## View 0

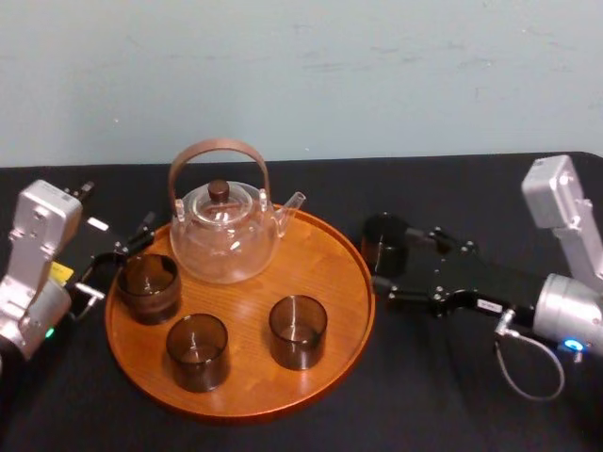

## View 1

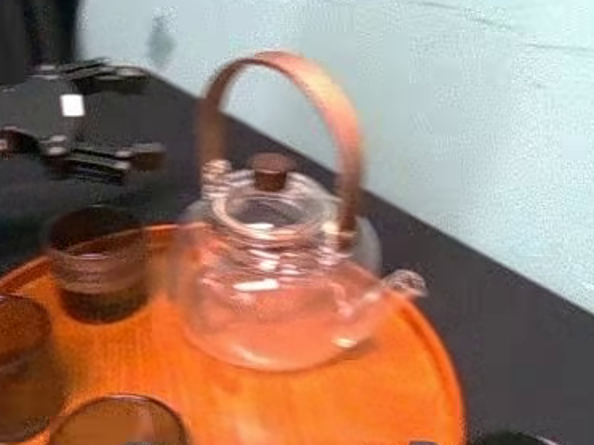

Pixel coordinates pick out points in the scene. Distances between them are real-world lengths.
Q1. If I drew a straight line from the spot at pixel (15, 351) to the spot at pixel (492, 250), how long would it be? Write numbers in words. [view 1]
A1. thirty-nine centimetres

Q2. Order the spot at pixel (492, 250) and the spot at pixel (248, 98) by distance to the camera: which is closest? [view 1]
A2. the spot at pixel (492, 250)

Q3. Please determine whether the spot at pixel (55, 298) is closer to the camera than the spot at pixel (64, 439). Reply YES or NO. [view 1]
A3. NO

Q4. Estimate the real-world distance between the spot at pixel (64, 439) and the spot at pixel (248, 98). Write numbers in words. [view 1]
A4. fifty-six centimetres

